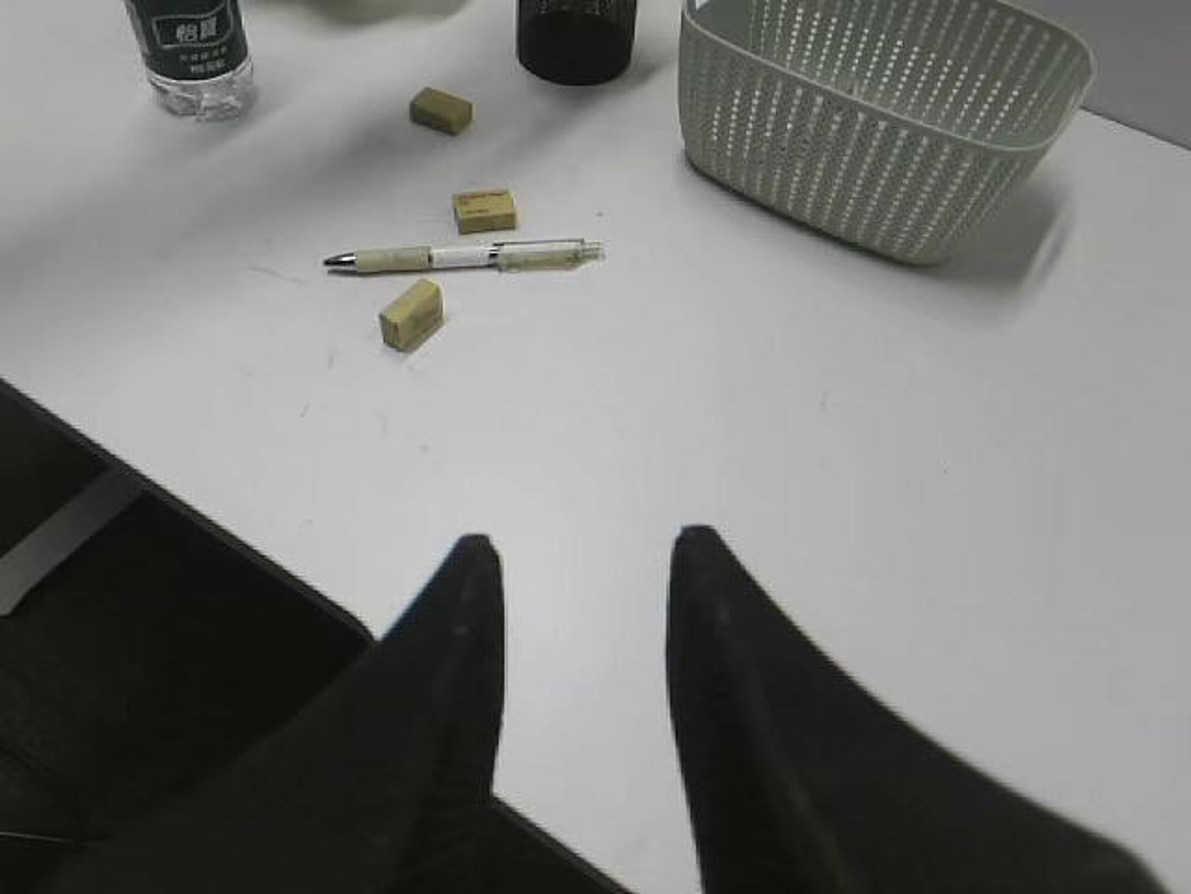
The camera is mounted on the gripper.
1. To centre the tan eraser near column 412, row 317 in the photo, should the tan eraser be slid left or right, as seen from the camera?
right
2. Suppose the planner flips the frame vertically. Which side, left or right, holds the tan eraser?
left
